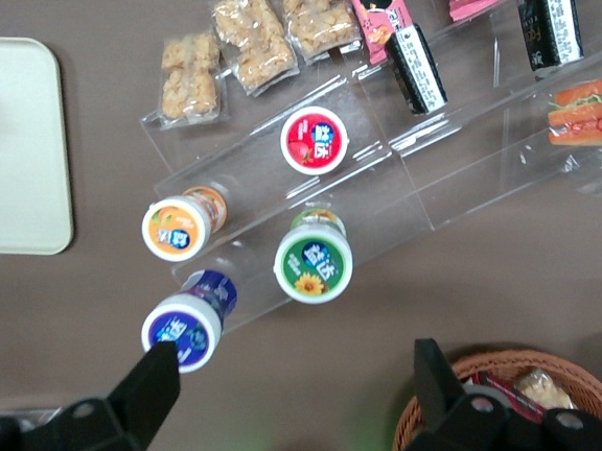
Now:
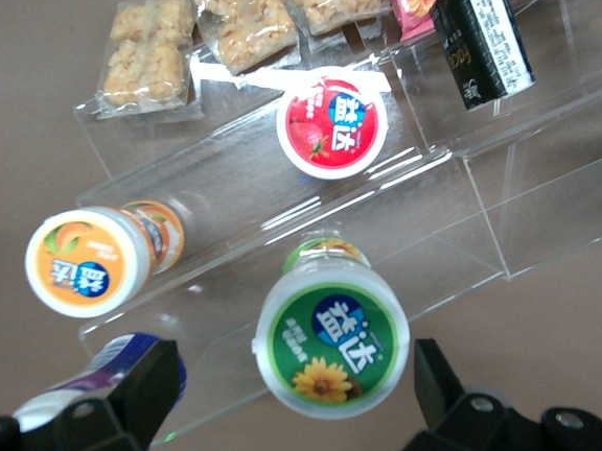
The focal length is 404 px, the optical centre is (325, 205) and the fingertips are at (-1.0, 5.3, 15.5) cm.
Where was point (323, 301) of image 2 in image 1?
[306, 245]
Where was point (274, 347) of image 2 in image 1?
[284, 268]
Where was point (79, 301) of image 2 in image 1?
[174, 251]
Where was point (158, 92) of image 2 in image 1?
[200, 109]
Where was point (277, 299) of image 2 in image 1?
[284, 245]
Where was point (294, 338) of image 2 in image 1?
[293, 263]
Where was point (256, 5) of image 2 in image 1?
[264, 40]
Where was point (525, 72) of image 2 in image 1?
[439, 97]
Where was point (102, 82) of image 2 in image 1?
[161, 104]
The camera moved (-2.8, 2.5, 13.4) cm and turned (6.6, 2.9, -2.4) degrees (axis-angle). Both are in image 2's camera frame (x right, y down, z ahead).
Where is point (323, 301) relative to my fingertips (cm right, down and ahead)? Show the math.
Match in image 1: (306, 245)
Lens distortion: small
Corrected for the turn = (306, 245) rotated by (-6.6, -2.9, 2.4) degrees = (282, 292)
Shift in x = 282 - 323 = -41 px
Pixels from centre = 282 - 325 = -43 px
Depth = (focal length * move right - pixels from centre * move ahead) / shift = (404 * (-2.8) - (-43) * 13.4) / (-41) = (-1131.2 - (-576.2)) / (-41) = -555 / (-41) = 13.5 cm
Right of the camera = (x - centre x) * depth / focal length = (323 - 325) * 13.5 / 404 = -0.1 cm
Down from the camera = (y - centre y) * depth / focal length = (301 - 205) * 13.5 / 404 = 3.2 cm
From the fingertips = (right, down, depth) - fingertips = (-0.1, 3.2, 13.5) - (-1.0, 5.3, 15.5) = (0.9, -2.1, -2.0) cm
Between the fingers? no
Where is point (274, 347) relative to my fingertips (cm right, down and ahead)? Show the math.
Match in image 1: (284, 268)
Lens distortion: small
Corrected for the turn = (284, 268) rotated by (-6.6, -2.9, 2.4) degrees = (258, 315)
Shift in y = 315 - 347 = -32 px
Pixels from centre = 315 - 205 = 110 px
Depth = (focal length * move down - pixels from centre * move ahead) / shift = (404 * 2.5 - 110 * 13.4) / (-32) = (1010 - 1474) / (-32) = -464 / (-32) = 14.5 cm
Right of the camera = (x - centre x) * depth / focal length = (274 - 325) * 14.5 / 404 = -1.8 cm
Down from the camera = (y - centre y) * depth / focal length = (347 - 205) * 14.5 / 404 = 5.1 cm
From the fingertips = (right, down, depth) - fingertips = (-1.8, 5.1, 14.5) - (-1.0, 5.3, 15.5) = (-0.8, -0.2, -1.0) cm
Between the fingers? yes
